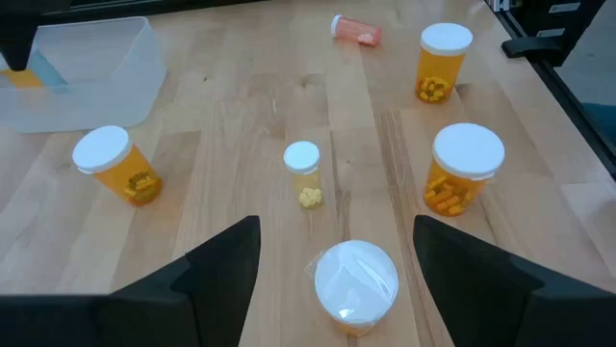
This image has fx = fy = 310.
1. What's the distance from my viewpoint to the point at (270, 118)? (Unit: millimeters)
The point at (270, 118) sits about 341 mm away.
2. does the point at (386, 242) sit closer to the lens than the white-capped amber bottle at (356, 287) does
no
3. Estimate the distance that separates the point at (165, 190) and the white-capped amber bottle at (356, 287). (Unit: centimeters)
That's roughly 21.7 cm.
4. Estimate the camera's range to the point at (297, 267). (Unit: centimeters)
Estimated at 24.1 cm.
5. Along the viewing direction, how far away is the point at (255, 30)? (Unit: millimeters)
That's 449 mm.
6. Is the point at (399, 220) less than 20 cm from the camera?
no
